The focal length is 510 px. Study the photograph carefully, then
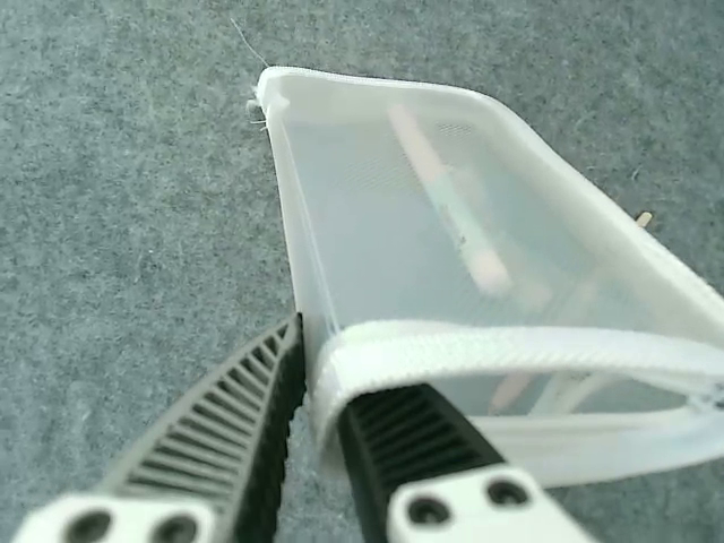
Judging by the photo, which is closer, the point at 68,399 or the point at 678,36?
the point at 68,399

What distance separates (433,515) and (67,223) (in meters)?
0.23

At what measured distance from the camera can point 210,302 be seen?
24.3 cm

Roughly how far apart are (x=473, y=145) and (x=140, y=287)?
17.5 centimetres

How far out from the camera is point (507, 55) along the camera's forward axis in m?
0.27

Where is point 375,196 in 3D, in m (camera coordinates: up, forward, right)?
(0.038, 0.236, 0.007)

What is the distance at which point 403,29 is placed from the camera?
0.872ft

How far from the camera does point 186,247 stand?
0.800ft

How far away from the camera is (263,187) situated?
251 mm

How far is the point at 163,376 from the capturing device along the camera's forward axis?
23.8 cm

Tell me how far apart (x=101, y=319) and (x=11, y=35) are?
14.6 cm

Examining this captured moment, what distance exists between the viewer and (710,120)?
27.3 cm

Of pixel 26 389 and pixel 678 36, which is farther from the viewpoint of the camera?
pixel 678 36

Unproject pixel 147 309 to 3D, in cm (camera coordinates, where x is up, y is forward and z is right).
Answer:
(-1.5, 23.9, -10.0)

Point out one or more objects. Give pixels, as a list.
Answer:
- pouch (396, 227)

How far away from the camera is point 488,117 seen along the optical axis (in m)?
0.26
